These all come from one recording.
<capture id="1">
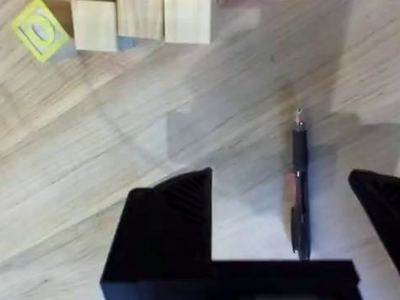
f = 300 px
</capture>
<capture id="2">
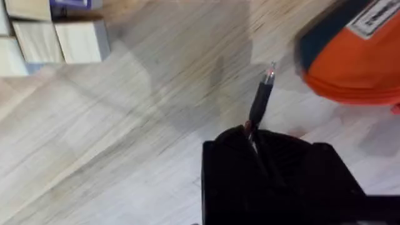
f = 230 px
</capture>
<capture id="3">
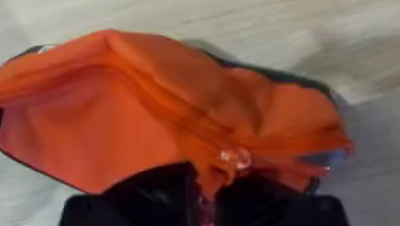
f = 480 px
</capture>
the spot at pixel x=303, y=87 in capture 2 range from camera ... 10 inches.
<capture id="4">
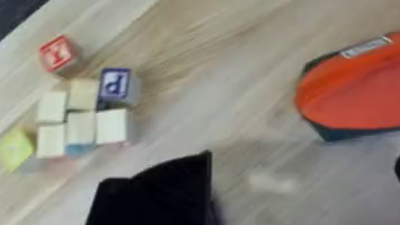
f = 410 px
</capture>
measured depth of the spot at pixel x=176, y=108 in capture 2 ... 10 inches.
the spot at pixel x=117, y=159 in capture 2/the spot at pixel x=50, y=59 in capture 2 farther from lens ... The spot at pixel x=117, y=159 in capture 2.
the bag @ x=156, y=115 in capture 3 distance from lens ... 8 inches.
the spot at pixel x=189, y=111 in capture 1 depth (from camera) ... 10 inches.
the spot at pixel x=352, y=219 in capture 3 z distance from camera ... 10 inches.
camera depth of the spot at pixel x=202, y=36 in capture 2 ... 9 inches.
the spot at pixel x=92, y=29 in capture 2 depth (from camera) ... 7 inches.
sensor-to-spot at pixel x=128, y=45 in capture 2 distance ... 8 inches.
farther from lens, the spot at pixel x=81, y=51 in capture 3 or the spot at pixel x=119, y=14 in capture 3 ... The spot at pixel x=119, y=14 in capture 3.
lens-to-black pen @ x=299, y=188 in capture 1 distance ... 10 inches.
